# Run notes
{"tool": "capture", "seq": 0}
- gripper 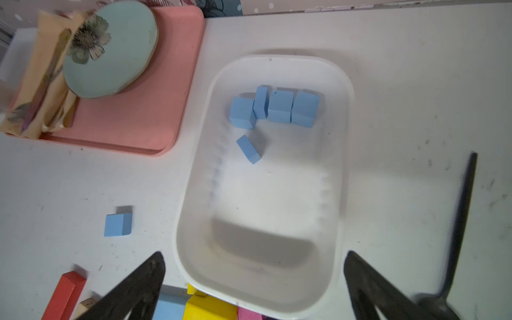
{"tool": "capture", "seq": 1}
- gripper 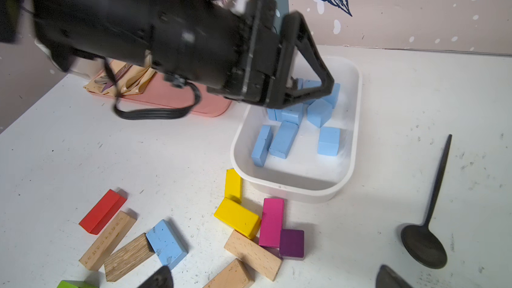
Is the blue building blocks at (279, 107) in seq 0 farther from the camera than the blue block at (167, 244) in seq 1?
nope

